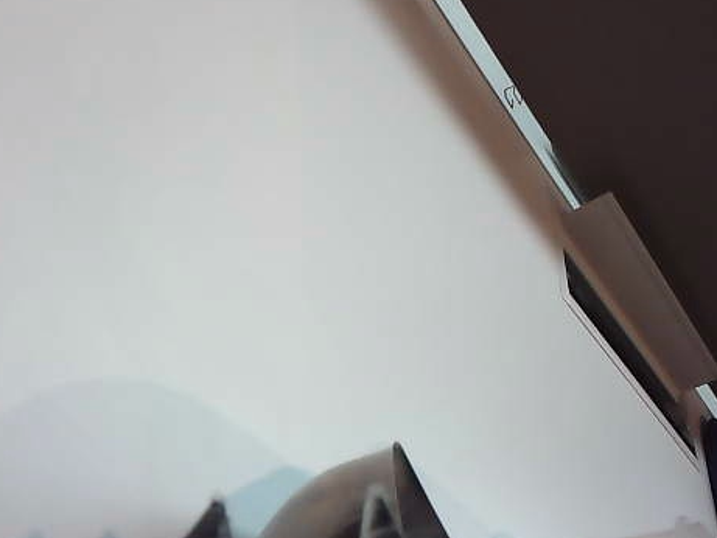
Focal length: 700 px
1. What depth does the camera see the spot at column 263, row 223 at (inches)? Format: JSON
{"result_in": 11.5}
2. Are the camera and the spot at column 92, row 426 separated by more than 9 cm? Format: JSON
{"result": true}
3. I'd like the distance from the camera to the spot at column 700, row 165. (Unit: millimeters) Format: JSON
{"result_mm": 646}
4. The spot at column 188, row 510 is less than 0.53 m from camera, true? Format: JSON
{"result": true}
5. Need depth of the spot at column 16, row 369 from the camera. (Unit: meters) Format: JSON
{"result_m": 0.184}
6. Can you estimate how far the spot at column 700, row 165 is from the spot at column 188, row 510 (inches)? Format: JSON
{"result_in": 23.2}
